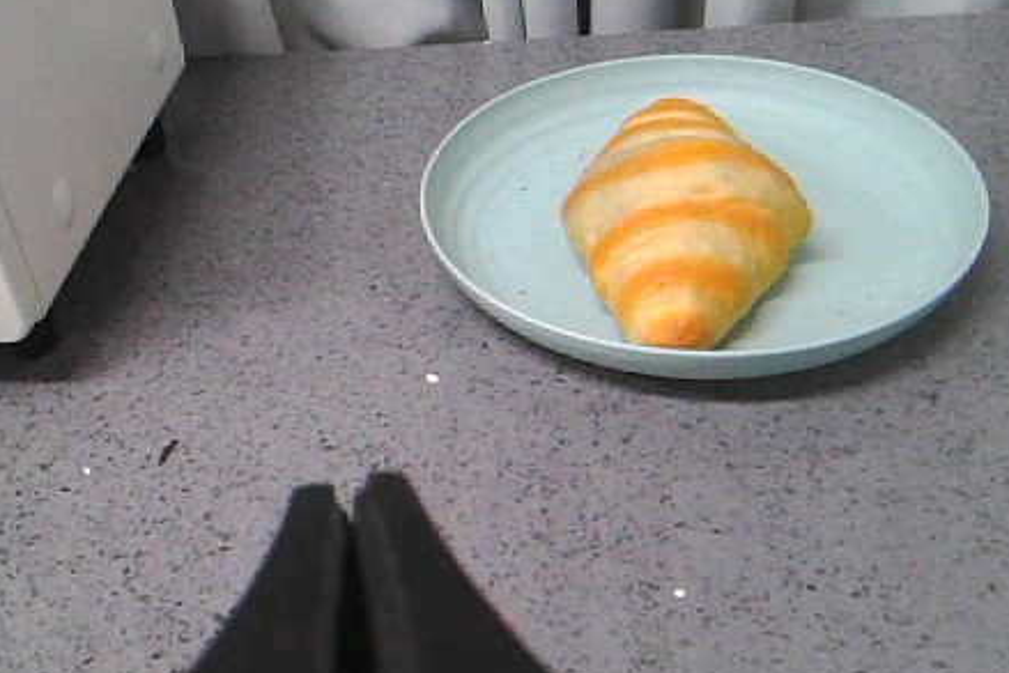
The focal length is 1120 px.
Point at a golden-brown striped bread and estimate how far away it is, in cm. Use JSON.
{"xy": [686, 219], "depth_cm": 37.8}
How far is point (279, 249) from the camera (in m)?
0.472
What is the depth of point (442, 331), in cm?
41.6
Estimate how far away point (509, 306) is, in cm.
37.8
